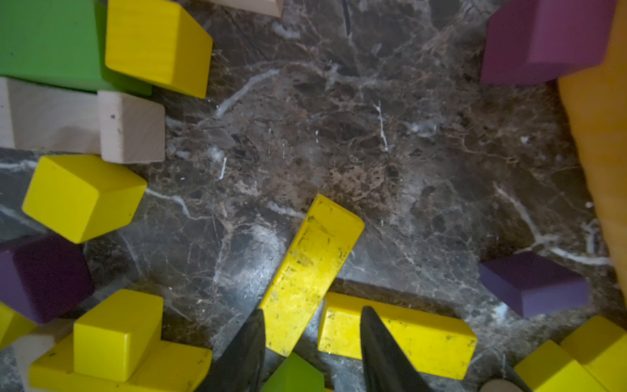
In image pixel coordinates, with x growing rightward, does the yellow cube seen at (159, 45) have a smaller x value than the lime-green block seen at (53, 34)?
Answer: no
If you widened the canvas to add room next to the lime-green block seen at (53, 34) on the side away from the yellow bar seen at (331, 227), which edge would you extend, left or right?
Answer: left
Which edge of the image, left or right, should be trimmed inward to remove the yellow cube seen at (159, 45) while keeping the yellow bar seen at (331, 227)?
Answer: left
